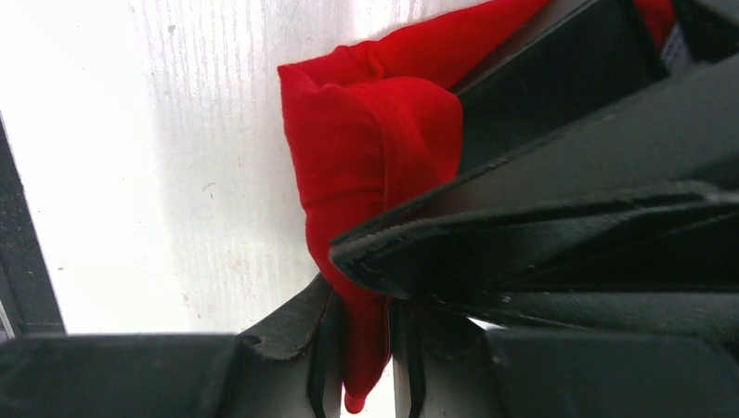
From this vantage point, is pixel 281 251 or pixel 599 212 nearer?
pixel 599 212

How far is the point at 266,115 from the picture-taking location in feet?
0.424

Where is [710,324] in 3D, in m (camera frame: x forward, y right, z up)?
(0.064, 0.056, -0.019)

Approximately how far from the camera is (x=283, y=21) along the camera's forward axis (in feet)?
0.386

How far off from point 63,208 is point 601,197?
0.157 metres

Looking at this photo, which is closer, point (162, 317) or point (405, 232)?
point (405, 232)

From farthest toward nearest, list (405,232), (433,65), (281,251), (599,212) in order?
1. (281,251)
2. (433,65)
3. (405,232)
4. (599,212)

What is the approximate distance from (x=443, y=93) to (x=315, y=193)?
41 mm

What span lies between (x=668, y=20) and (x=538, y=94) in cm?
3.2

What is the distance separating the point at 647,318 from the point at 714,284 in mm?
12

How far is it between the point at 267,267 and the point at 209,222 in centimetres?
2.8

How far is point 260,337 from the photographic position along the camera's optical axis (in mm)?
73

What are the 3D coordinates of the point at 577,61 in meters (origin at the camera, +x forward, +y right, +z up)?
(0.101, 0.053, 0.037)

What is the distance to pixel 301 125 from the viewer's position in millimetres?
90

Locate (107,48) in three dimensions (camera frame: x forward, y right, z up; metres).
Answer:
(0.116, -0.075, 0.046)

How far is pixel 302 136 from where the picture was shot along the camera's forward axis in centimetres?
9.0

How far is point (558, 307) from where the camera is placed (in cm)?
7.5

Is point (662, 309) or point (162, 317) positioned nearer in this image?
point (662, 309)

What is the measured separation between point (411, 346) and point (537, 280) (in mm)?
28

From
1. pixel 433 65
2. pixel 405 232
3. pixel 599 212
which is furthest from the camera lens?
pixel 433 65

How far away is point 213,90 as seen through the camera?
4.89 inches

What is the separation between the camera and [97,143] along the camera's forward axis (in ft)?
0.419

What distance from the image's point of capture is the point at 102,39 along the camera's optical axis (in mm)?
115
